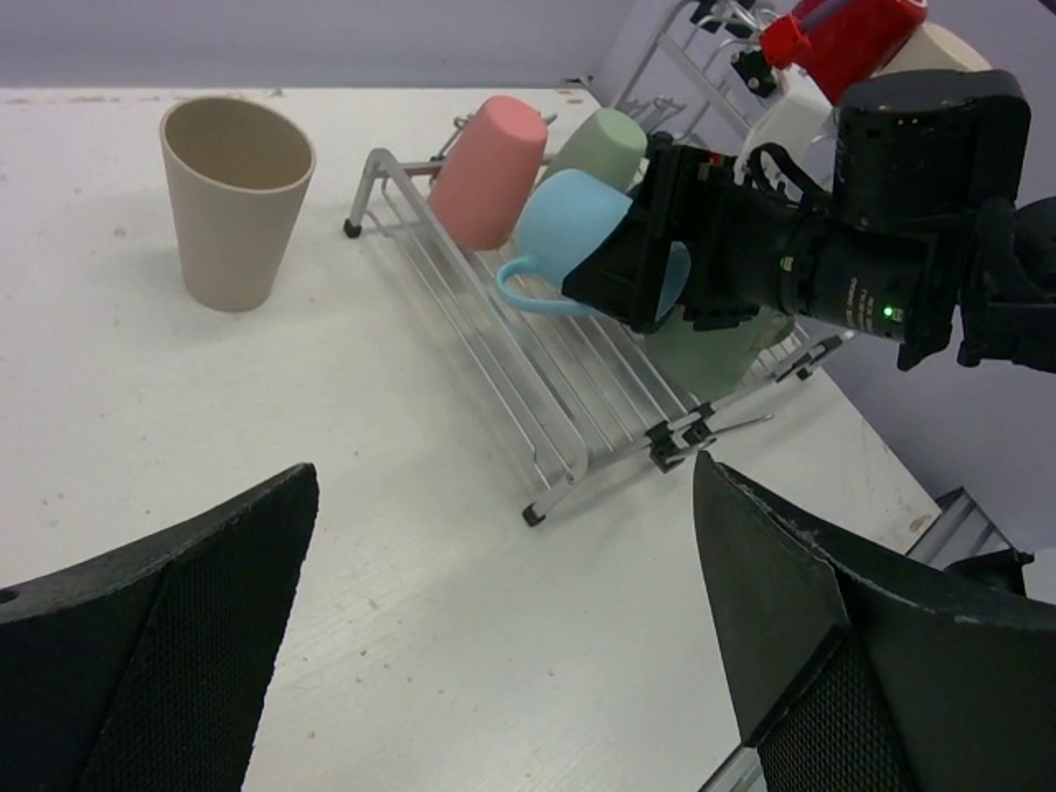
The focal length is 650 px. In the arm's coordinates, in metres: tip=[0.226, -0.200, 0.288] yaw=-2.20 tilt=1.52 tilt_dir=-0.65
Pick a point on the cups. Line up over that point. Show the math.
Cups: pixel (490, 157)
Going straight down, the gripper lands at: (313, 739)
Error right in the image ≈ 0.032 m
Error up in the image ≈ 0.371 m
Image right, in the arm's axes = (cos(yaw), sin(yaw)) = (cos(-2.20), sin(-2.20)) = (-0.589, -0.808)
Image up, in the arm's axes = (-sin(yaw), cos(yaw)) = (0.808, -0.589)
Move = error right × image right + error up × image up = 0.032 × (-0.589, -0.808) + 0.371 × (0.808, -0.589) = (0.281, -0.244) m
New position = tip + move = (0.226, -0.200) + (0.281, -0.244) = (0.507, -0.444) m
Length of the move = √(0.281² + (-0.244)²) = 0.372 m
Lined up to begin with (within 0.02 m)? 0.372 ≥ 0.02, so no
